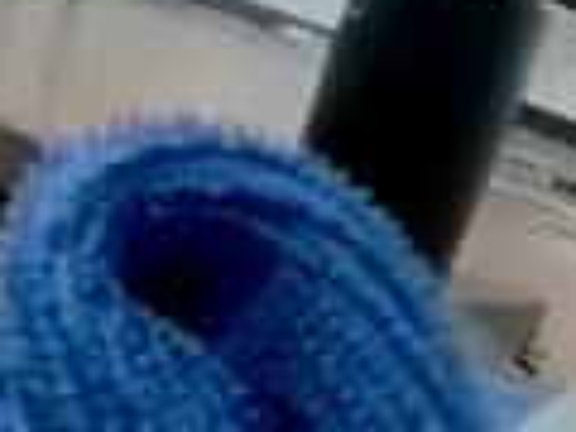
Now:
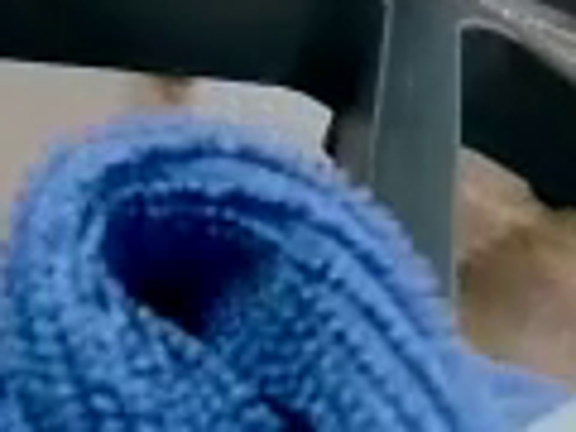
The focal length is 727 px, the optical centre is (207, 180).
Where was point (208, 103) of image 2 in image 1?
hidden
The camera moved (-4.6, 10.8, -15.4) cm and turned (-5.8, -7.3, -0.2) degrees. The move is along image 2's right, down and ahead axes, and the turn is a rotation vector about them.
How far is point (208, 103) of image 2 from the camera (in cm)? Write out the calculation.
Match in image 1: hidden, so can't triangulate
Depth by eye ~ 60.9 cm
